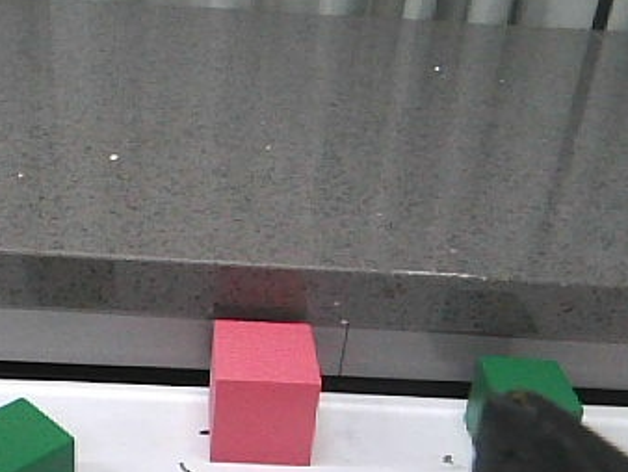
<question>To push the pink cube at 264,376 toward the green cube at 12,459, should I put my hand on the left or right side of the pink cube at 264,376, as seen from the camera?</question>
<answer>Right.</answer>
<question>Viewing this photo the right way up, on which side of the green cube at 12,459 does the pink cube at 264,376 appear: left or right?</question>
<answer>Right.</answer>
